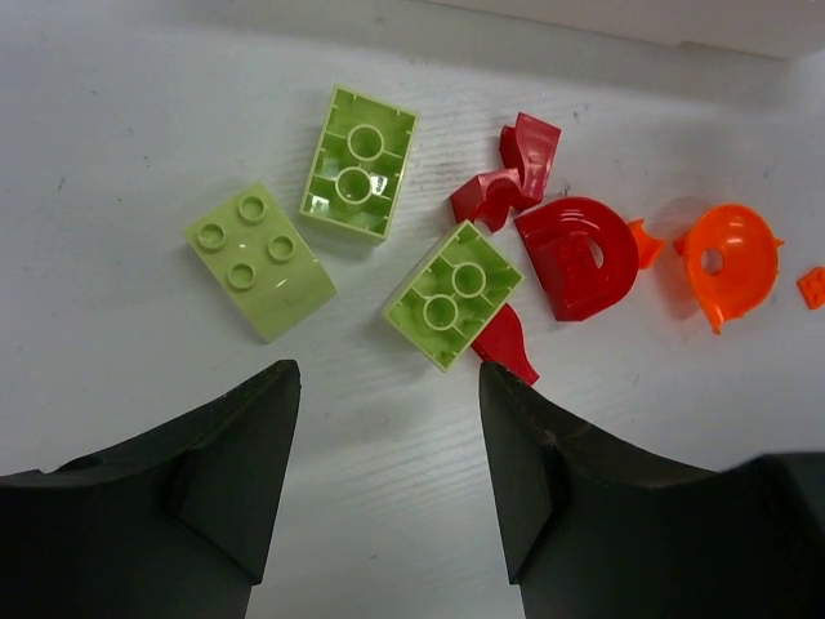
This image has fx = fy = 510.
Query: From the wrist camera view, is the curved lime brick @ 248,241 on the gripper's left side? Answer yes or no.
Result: Yes
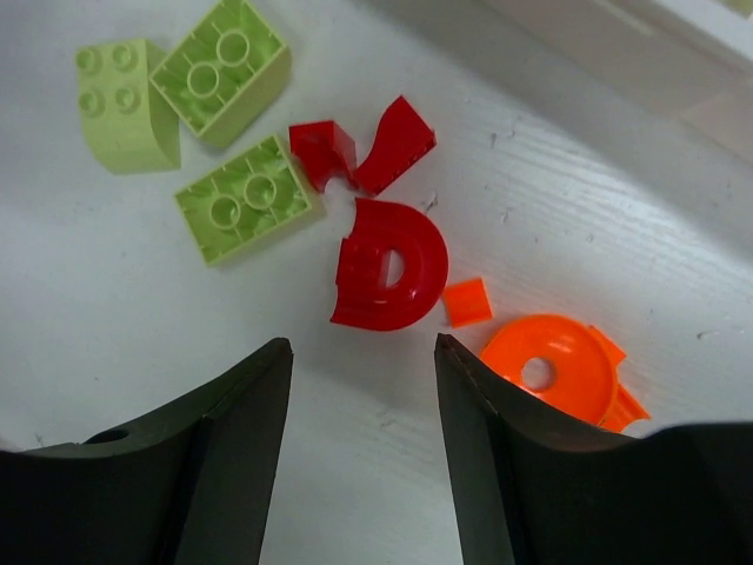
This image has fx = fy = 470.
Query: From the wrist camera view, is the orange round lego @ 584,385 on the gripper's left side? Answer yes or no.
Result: No
